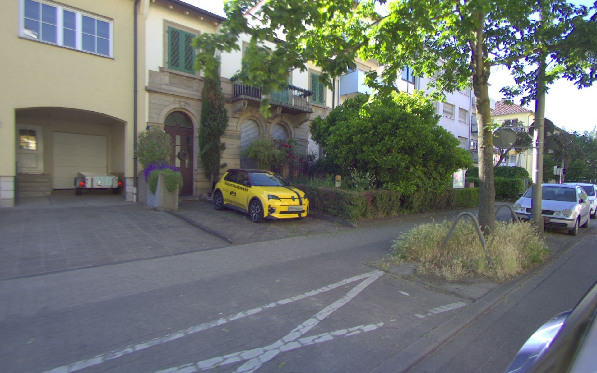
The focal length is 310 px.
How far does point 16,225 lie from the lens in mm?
7174

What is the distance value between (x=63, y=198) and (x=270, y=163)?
8.13 meters

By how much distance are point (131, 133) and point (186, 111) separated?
2.45m

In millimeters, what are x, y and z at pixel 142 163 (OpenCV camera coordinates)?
(-5236, -660, 10609)

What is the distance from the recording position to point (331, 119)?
43.9 ft

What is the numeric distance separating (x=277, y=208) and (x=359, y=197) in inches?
96.9

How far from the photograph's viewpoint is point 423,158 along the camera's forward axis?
43.0 feet

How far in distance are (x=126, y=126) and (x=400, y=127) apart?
33.8 feet

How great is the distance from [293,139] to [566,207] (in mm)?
11024

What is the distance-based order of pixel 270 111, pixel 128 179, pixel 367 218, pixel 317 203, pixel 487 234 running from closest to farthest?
1. pixel 270 111
2. pixel 487 234
3. pixel 367 218
4. pixel 317 203
5. pixel 128 179

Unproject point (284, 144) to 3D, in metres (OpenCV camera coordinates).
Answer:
(-0.47, -1.66, 13.70)

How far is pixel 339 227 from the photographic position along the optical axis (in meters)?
8.74

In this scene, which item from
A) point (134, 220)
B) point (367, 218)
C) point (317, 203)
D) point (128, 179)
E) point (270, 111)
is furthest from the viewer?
point (128, 179)

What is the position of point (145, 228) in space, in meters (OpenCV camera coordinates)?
(-3.62, 1.07, 7.48)

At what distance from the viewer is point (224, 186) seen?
10.7 metres

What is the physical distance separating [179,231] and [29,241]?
2802 millimetres

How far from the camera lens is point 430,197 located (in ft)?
38.8

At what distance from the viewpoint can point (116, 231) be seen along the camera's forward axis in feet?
23.3

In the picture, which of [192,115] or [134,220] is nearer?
[134,220]

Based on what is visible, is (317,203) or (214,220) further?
(317,203)

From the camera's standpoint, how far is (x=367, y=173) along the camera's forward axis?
11.8 metres

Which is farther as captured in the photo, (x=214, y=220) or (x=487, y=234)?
(x=214, y=220)

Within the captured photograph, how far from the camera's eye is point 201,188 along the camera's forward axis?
533 inches
